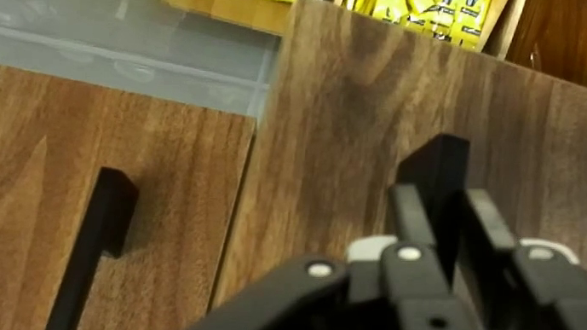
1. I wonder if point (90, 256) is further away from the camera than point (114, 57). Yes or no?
no
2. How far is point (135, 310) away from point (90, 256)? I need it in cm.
Approximately 3.7 cm.
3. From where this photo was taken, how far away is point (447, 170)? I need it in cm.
I'd estimate 17.0 cm.
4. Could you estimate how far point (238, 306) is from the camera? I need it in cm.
The camera is 11.0 cm from point (238, 306).
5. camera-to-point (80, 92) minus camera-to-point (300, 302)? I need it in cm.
20.9 cm.
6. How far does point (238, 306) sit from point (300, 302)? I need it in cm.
Around 1.1 cm.
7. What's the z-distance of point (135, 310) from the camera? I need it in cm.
That's 27.9 cm.
